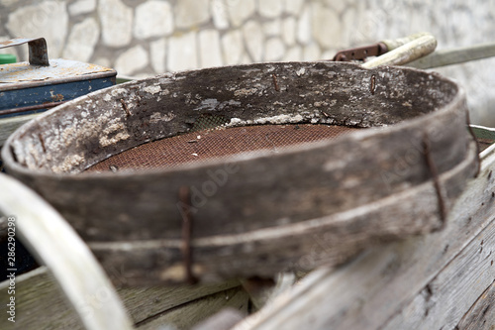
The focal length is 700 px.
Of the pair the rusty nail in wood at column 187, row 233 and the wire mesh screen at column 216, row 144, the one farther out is the wire mesh screen.
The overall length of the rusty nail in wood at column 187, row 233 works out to 7.0 cm.
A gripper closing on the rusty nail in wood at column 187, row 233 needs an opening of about 0.6 cm.
